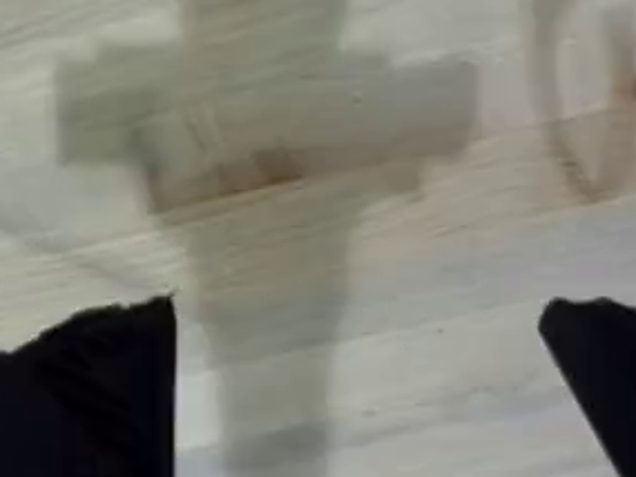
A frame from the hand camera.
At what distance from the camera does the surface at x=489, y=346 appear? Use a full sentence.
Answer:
In this image, the depth of the surface at x=489, y=346 is roughly 17.7 in.
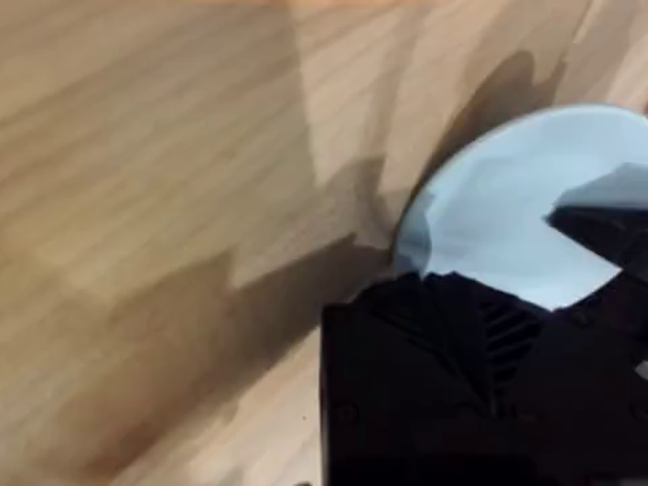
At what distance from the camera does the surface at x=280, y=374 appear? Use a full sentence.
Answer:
In this image, the depth of the surface at x=280, y=374 is roughly 7.2 in.
